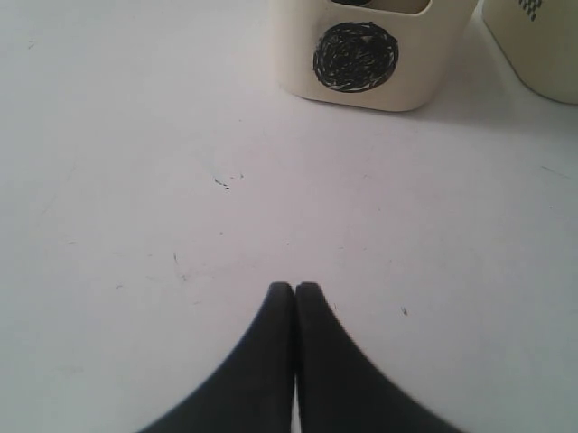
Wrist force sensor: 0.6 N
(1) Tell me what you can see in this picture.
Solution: I see a pale, scuffed surface with a beige container bearing a black oval patch at the top, part of another beige object in the top right corner, and dark gripper jaws at the bottom.
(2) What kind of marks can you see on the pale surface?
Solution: It has small, scattered dark scuffs and specks.
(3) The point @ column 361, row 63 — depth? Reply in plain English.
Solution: The camera's distance to the point @ column 361, row 63 comes out to 27.4 centimeters.
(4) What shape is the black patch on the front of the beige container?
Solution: The black patch is roughly oval.
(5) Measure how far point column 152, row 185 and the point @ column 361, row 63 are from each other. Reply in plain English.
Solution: The Euclidean distance from point column 152, row 185 to the point @ column 361, row 63 measures 14.7 centimeters.
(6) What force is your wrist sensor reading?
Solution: My wrist force sensor reads 0.6 N.
